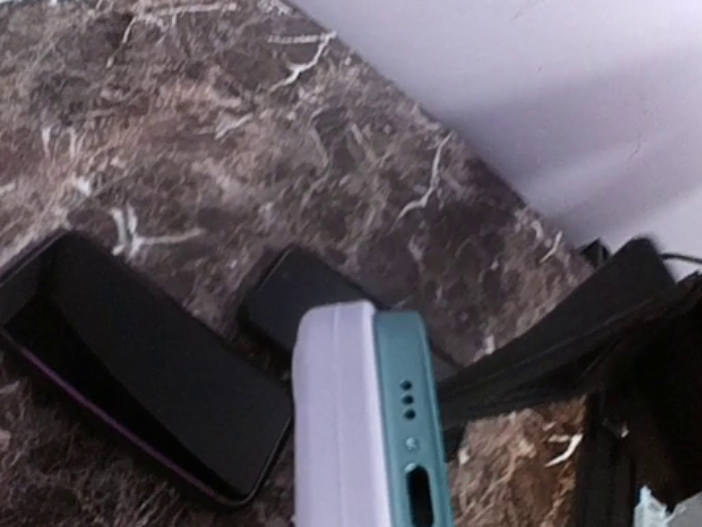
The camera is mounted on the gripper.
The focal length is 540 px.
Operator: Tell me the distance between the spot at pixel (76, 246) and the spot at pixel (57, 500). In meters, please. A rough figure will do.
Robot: 0.12 m
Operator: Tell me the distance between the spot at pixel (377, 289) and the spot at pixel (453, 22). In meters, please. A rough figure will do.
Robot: 0.38 m
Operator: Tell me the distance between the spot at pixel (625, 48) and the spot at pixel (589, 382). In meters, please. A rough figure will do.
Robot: 0.49 m
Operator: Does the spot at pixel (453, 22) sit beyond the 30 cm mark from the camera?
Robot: yes
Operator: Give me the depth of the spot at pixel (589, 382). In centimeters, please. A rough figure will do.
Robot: 16 cm
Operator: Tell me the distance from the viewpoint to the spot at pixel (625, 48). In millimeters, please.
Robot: 509 mm
